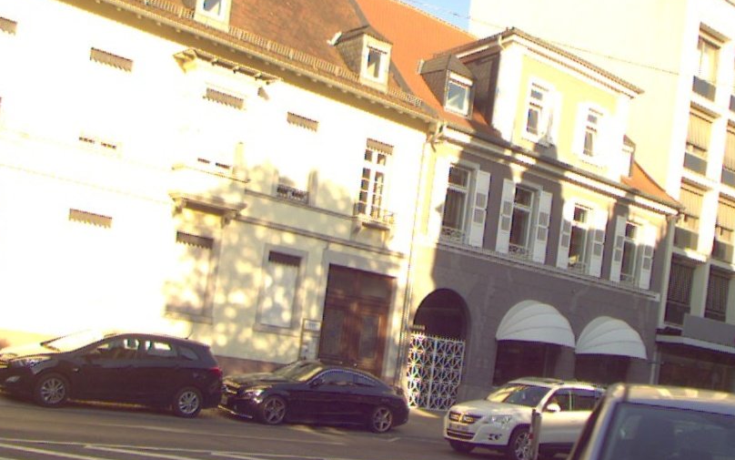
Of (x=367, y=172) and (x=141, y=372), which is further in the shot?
(x=367, y=172)

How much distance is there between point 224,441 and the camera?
14068mm

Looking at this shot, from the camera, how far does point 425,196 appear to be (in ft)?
89.1

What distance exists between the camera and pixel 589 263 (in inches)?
1248

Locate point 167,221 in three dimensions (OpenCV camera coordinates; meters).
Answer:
(-4.86, -0.17, 21.94)

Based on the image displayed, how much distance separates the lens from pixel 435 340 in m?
27.6

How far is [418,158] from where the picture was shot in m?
27.0

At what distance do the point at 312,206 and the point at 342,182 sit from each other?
4.00 ft

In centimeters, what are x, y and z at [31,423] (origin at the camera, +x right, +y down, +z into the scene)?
(-490, 270, 1280)

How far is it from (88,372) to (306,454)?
186 inches

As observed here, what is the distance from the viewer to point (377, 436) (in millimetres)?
19755

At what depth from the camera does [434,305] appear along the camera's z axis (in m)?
29.6

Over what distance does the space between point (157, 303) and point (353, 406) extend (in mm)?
5629

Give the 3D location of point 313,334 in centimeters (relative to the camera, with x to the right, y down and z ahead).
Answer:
(-149, 275, 2442)

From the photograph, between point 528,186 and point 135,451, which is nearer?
point 135,451

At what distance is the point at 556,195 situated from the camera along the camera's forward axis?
3070 cm

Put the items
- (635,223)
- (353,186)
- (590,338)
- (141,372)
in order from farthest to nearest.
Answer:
1. (635,223)
2. (590,338)
3. (353,186)
4. (141,372)

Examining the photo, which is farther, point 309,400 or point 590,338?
point 590,338

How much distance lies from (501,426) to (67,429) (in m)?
8.09

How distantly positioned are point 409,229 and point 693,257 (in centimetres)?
1460

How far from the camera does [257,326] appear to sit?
76.8 feet

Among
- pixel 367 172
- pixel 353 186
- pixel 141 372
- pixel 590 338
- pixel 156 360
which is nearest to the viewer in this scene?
pixel 141 372

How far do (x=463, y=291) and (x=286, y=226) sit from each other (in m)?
6.73
